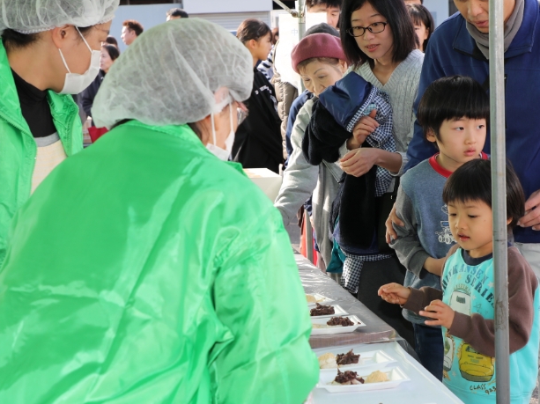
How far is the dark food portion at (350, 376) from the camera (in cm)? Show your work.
Edges: (333, 379), (365, 380)
True size ≈ 8.5 cm
Size in the image = √((365 - 333)² + (380 - 379)²) = 32 px
Focal length ≈ 870 px
Depth = focal length × true size / size in the image = 870 × 8.5 / 32 = 231.1 cm
